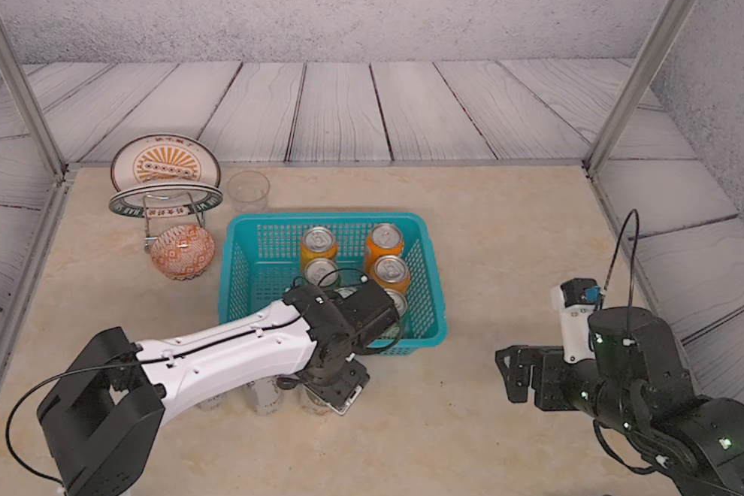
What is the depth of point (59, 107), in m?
1.158
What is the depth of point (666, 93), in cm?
104.2
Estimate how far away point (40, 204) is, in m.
1.220
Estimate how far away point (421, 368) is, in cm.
93.2
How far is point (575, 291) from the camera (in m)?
0.632
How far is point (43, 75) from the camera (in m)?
1.099
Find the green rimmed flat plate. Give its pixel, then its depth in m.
(159, 200), 1.007 m
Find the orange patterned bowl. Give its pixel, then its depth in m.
(182, 252), 1.077 m
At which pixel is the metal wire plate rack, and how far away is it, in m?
(144, 207), 1.027 m
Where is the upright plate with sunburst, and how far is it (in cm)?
(153, 158), 103.1 cm
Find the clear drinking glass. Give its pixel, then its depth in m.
(249, 189), 1.135 m
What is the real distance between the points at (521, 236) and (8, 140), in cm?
101.0
